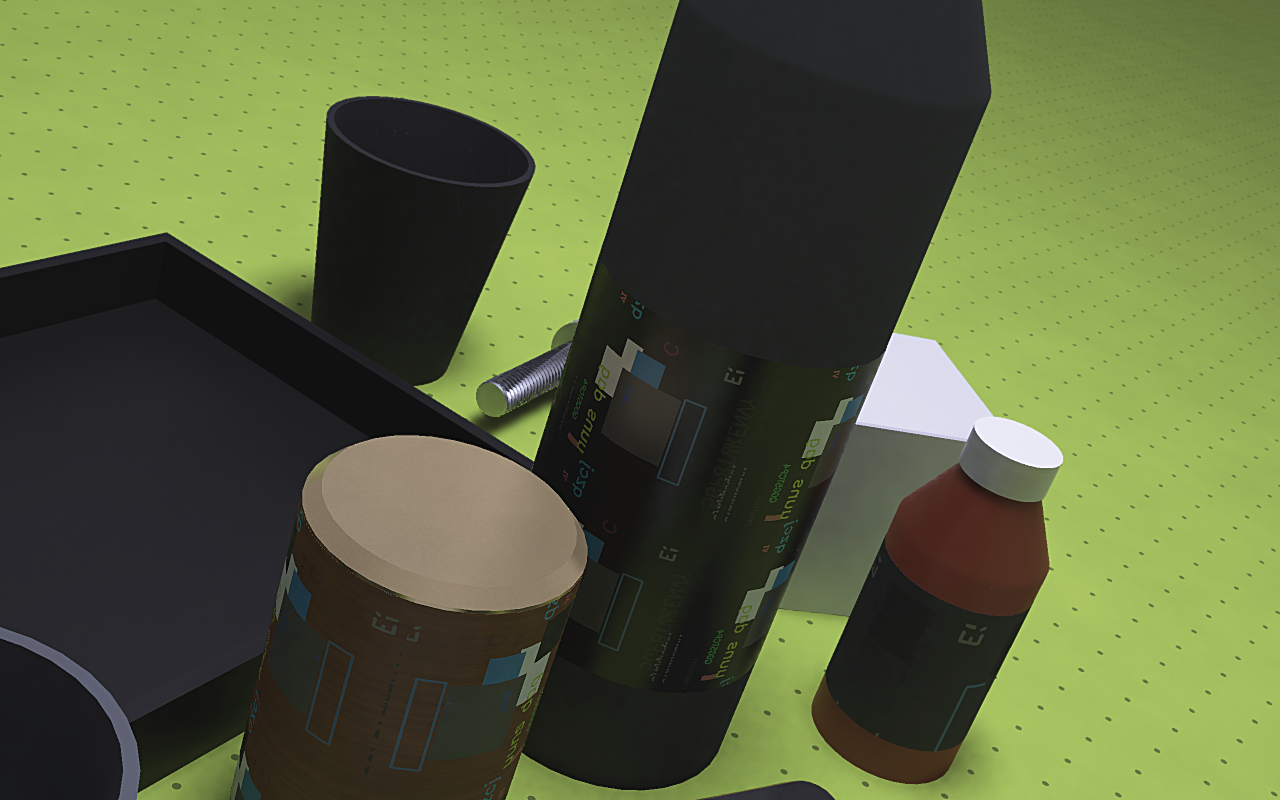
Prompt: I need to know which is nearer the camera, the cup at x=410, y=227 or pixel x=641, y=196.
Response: pixel x=641, y=196

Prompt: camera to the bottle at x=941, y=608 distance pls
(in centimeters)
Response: 51.3

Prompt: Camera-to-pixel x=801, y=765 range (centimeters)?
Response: 53.7

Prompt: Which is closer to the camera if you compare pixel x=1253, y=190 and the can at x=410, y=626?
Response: can at x=410, y=626

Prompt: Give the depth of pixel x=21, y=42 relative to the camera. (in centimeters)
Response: 88.8

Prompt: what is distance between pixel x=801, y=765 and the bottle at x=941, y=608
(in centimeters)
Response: 7.4

